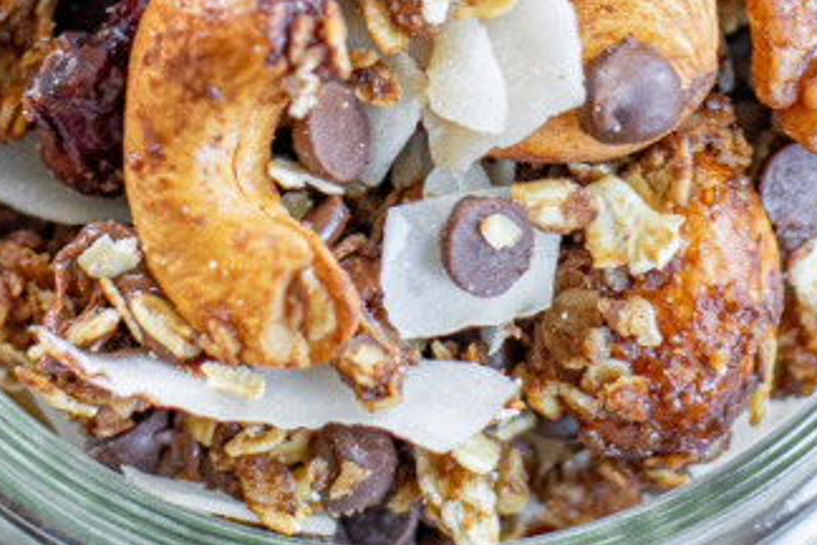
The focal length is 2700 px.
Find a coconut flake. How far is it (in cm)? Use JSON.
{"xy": [306, 394], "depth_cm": 19.2}
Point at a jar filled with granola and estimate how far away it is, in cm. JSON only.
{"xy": [351, 44], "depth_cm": 19.4}
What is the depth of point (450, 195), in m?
0.192
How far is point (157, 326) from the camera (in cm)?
18.7
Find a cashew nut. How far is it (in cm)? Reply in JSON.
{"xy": [223, 150], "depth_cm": 18.4}
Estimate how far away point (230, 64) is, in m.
0.181
